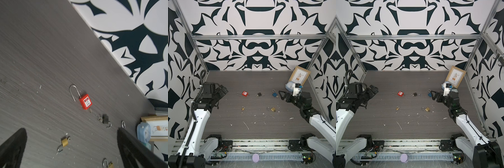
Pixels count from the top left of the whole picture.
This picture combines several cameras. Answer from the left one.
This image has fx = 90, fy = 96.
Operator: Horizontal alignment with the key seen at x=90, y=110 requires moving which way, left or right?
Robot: right
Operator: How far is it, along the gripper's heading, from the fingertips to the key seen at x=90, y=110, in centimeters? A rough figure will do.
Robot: 24
